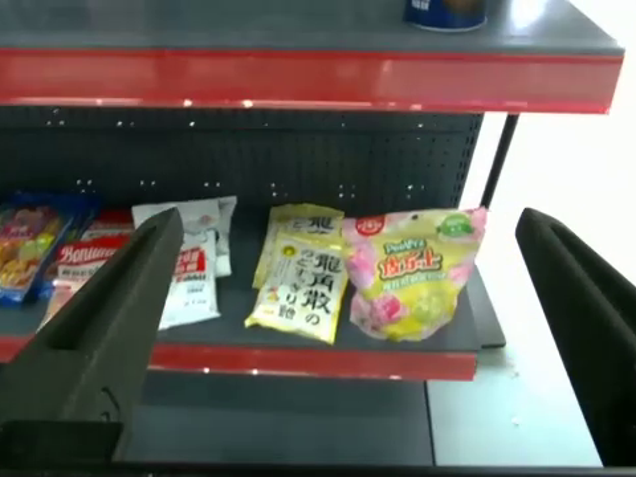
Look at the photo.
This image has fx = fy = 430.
Operator: closest to cam between the surface at [549, 432] and the surface at [170, 29]? Use a full sentence.
Robot: Looking at the surface at [549, 432] and the surface at [170, 29], what sits nearer the lens is the surface at [170, 29].
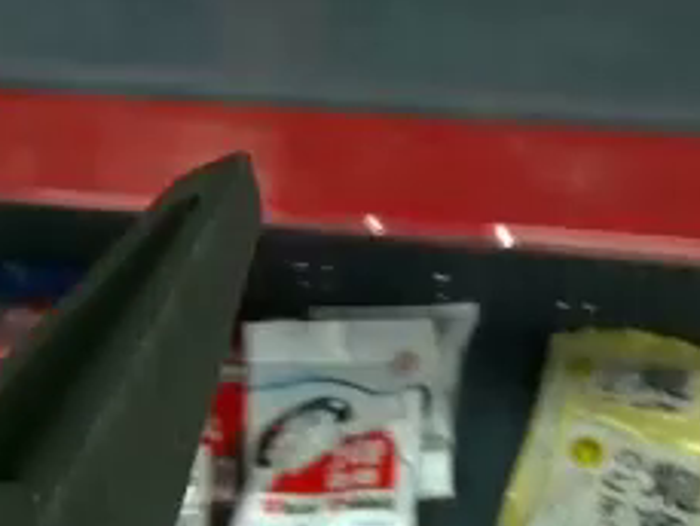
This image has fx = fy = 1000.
Operator: closest to cam between the surface at [236, 47] and the surface at [567, 402]? Use a full sentence.
Robot: Looking at the surface at [236, 47] and the surface at [567, 402], what sits nearer the lens is the surface at [236, 47].
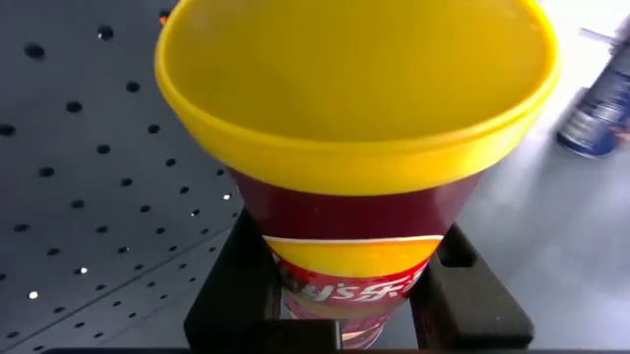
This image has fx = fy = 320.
Operator: closest to cam between the surface at [142, 93] and the surface at [594, 126]? Use a full sentence.
Robot: Looking at the surface at [142, 93] and the surface at [594, 126], what sits nearer the lens is the surface at [142, 93].
